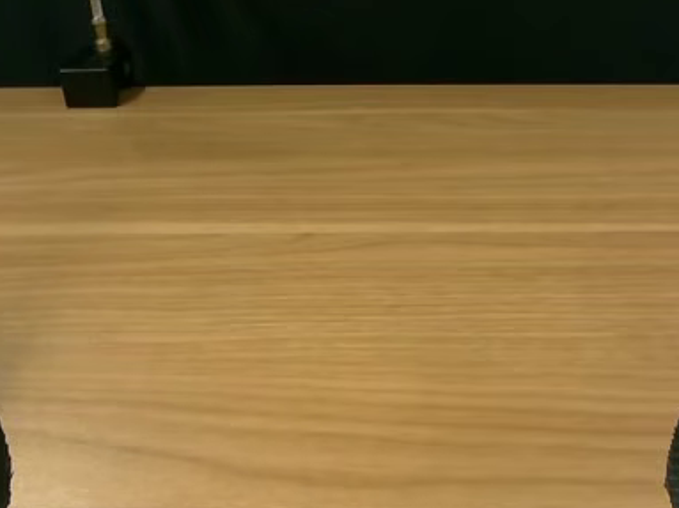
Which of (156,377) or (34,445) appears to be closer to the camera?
(34,445)

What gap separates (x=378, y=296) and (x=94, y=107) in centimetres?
34.5

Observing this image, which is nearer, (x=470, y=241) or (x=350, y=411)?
(x=350, y=411)

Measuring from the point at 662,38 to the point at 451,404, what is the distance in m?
0.542

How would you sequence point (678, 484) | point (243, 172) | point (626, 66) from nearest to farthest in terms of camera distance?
1. point (678, 484)
2. point (243, 172)
3. point (626, 66)

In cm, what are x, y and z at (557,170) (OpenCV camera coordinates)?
(15.2, -5.8, 47.7)

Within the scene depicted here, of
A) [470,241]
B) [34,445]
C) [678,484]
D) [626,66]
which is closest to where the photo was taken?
[678,484]

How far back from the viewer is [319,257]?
1.305 ft

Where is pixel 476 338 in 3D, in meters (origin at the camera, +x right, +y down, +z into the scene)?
(0.066, 0.041, 0.341)

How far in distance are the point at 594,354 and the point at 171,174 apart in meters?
0.301

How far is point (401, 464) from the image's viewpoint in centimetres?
28.3

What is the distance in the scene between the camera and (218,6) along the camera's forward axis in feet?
2.226

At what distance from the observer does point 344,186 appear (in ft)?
1.520

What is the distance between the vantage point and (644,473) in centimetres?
27.7

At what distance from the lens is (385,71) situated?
0.711 m

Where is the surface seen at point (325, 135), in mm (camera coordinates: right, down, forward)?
(-11, -92, 529)

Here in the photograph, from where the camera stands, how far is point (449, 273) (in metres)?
0.385

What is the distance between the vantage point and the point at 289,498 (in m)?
0.271

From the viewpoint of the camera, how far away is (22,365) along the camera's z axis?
0.331 m

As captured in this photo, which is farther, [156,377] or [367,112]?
[367,112]

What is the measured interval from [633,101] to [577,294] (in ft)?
0.918

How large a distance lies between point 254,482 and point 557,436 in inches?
4.95

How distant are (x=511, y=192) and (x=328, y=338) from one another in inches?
7.23
